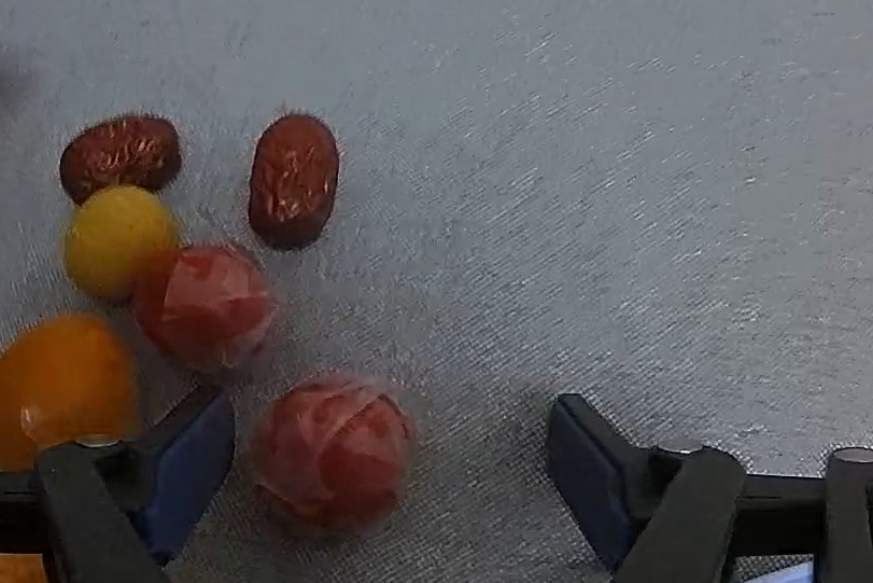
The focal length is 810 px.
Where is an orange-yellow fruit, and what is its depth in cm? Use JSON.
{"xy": [56, 391], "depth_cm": 15.2}
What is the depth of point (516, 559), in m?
0.154
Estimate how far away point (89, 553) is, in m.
0.070
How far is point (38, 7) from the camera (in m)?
0.250
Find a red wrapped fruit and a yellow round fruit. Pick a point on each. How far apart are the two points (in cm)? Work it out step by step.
Red wrapped fruit: pixel (333, 456), depth ≈ 14.4 cm
Yellow round fruit: pixel (121, 243), depth ≈ 17.9 cm
Difference in the image plane ≈ 6.4 cm
Depth difference = 17.9 - 14.4 = 3.5 cm
Distance = √(difference in the image plane² + depth difference²) = √(6.4² + 3.5²) = 7.3 cm
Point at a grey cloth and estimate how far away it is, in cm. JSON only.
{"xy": [616, 197], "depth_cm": 19.7}
